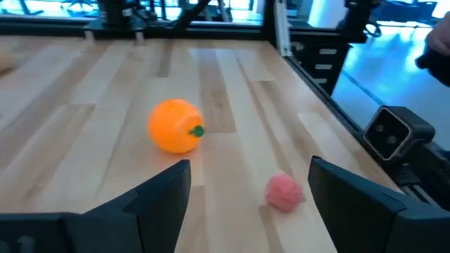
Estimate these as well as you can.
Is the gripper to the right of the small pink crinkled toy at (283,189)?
no
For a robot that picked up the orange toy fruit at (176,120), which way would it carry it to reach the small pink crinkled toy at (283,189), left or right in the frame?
right
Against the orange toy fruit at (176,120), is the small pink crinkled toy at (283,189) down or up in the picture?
down
